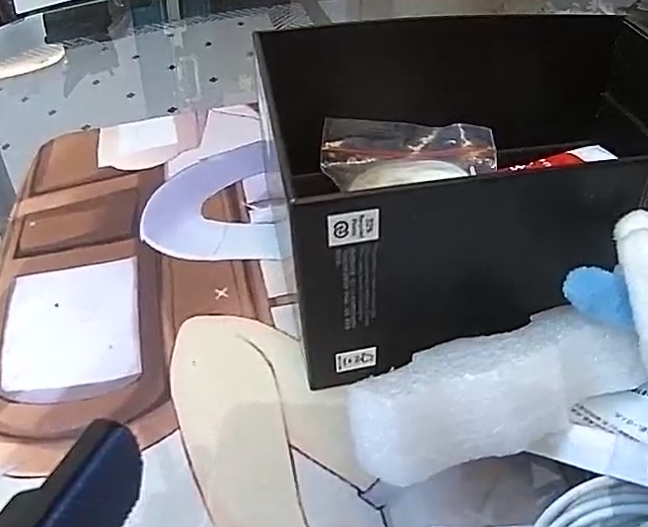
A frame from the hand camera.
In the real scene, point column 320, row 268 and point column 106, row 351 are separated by 97 millimetres, point to point.
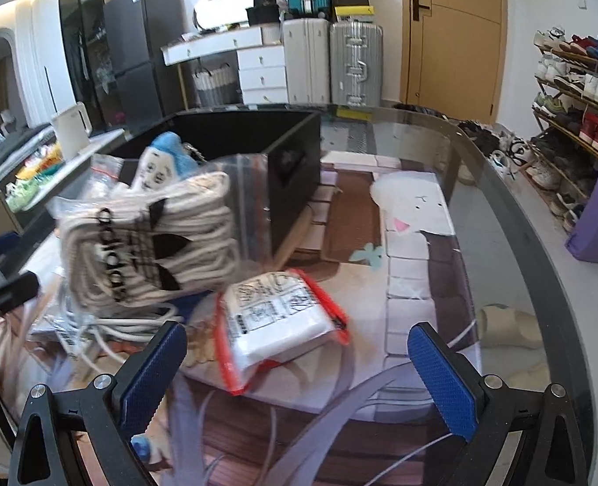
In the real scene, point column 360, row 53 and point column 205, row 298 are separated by 1809 millimetres, point to point.
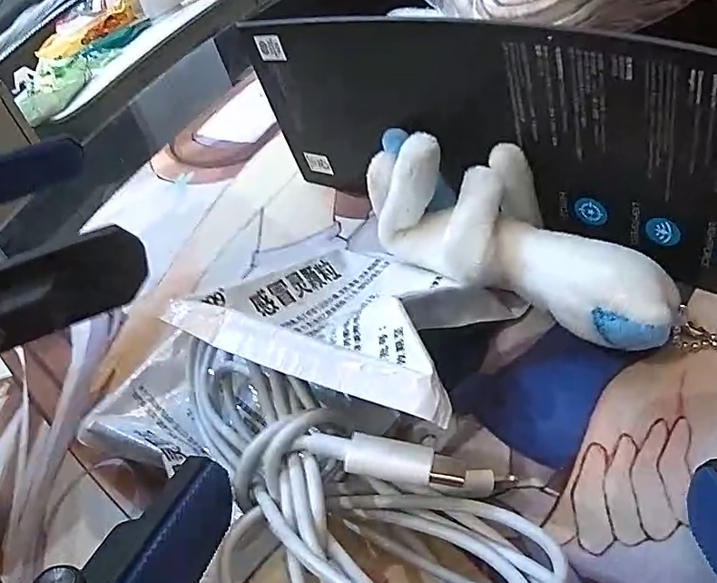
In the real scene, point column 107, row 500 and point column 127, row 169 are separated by 216 millimetres, point to point.
